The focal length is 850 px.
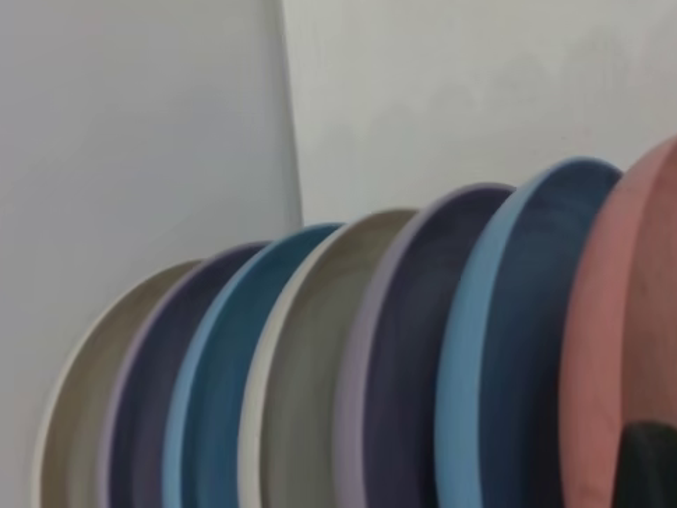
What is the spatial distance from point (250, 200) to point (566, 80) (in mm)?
334

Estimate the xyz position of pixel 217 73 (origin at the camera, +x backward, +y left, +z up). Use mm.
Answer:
(-756, 104, 156)

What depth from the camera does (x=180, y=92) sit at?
73.1 cm

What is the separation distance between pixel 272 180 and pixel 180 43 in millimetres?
141

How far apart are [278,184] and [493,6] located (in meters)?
0.289

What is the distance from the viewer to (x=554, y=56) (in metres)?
0.538

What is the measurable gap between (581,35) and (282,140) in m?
0.345

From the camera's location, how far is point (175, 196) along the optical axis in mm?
723

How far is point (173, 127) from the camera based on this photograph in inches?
28.52

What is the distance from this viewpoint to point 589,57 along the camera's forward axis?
20.30 inches

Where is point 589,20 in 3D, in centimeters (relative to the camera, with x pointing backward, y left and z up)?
(-51.4, -15.0, 14.0)

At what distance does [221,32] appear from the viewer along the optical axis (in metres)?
0.761

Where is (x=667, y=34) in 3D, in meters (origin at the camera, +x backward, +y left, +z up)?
(-0.469, -0.180, 0.120)

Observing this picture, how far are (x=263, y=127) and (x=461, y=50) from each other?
241mm

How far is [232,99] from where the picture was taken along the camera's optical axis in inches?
30.14

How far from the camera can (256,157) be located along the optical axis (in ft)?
2.564

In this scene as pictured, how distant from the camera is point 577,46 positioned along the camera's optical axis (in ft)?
1.714

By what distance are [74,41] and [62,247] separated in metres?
0.158
